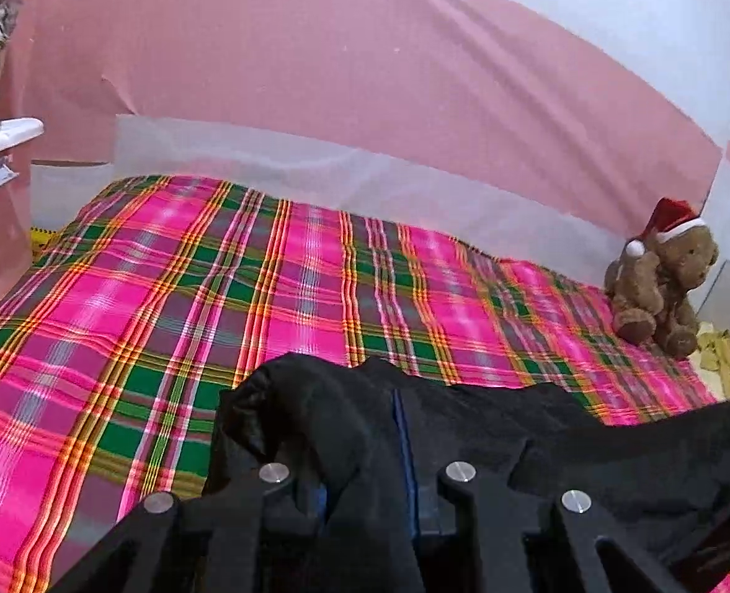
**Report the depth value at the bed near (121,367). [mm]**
330

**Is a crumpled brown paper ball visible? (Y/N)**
N.

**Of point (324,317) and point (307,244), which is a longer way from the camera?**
point (307,244)

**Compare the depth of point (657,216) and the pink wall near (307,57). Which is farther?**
point (657,216)

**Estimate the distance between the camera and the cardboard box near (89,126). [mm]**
Cardboard box not found.

